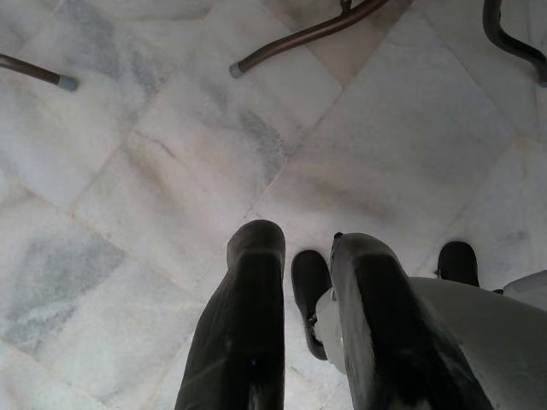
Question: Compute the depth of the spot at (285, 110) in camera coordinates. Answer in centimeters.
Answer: 68.6

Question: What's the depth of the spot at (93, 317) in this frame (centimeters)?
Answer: 65.7

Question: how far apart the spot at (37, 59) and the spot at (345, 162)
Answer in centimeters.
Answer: 63.5

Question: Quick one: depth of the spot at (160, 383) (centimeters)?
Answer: 65.9

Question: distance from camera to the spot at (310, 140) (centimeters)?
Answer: 68.1

